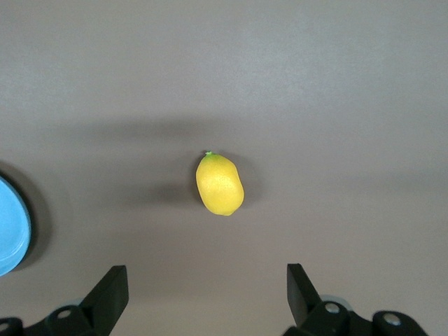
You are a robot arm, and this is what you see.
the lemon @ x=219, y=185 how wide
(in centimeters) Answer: 6.0 cm
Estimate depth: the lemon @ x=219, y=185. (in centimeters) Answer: 35.4 cm
